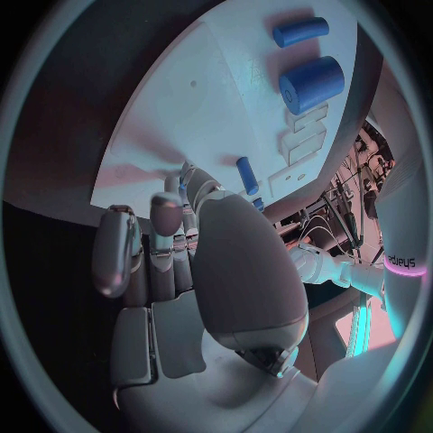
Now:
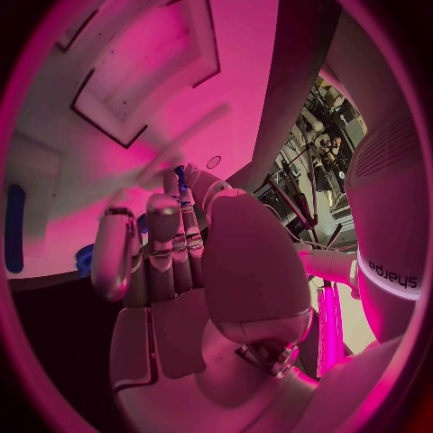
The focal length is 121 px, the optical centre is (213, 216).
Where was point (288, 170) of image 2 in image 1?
[341, 189]
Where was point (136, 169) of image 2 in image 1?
[273, 172]
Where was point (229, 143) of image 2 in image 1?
[309, 168]
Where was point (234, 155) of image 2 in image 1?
[309, 174]
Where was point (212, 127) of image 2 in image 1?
[307, 161]
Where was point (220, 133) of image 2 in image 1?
[308, 163]
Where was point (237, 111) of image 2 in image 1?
[317, 154]
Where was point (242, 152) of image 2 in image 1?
[313, 173]
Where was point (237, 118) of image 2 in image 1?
[316, 157]
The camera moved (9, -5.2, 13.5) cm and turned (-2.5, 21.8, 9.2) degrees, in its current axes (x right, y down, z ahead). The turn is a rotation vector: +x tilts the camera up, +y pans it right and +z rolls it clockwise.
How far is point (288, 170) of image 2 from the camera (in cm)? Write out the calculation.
In image 1: (341, 189)
Lens distortion: too large to triangulate
Estimated depth ≈ 61.7 cm
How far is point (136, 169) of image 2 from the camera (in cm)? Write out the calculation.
In image 1: (273, 172)
Lens distortion: too large to triangulate
Estimated depth ≈ 9.8 cm
